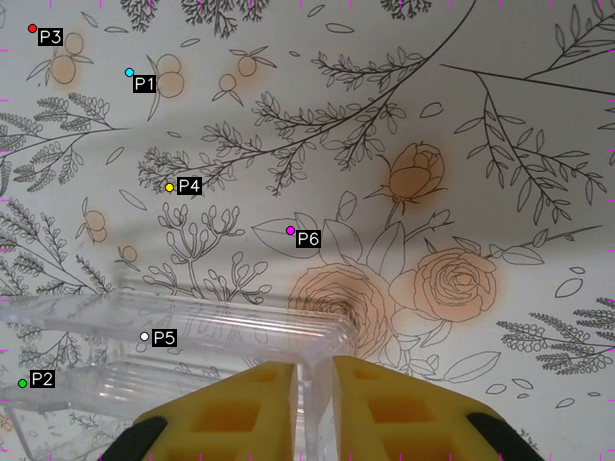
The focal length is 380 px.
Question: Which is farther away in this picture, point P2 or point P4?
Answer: point P2

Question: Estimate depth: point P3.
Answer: about 14 cm

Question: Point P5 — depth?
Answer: about 15 cm

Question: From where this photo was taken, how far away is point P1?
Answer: about 14 cm

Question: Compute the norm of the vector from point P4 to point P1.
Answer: about 4 cm

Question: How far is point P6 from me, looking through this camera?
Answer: about 13 cm

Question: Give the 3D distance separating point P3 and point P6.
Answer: about 13 cm

